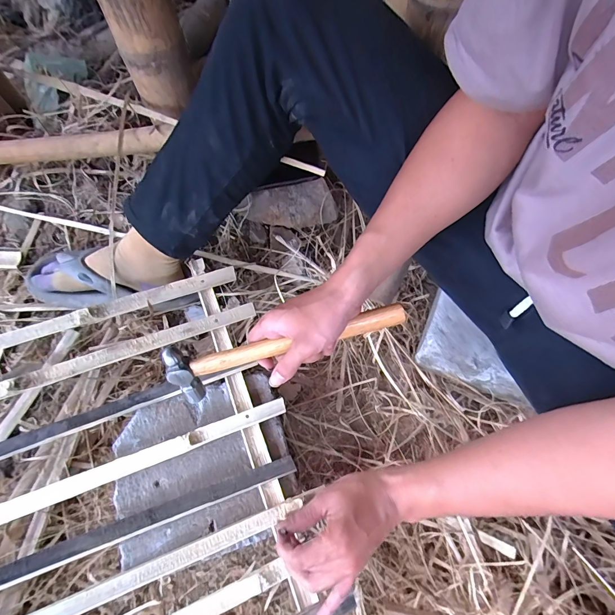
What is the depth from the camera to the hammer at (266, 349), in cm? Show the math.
Opposite edges: (165, 367), (406, 321)
True size across the line of sight ≈ 27.6 cm
Size in the image = √((406 - 165)² + (367 - 321)²) = 245 px
Focal length ≈ 350 px
Depth = focal length × true size / size in the image = 350 × 27.6 / 245 = 39.4 cm
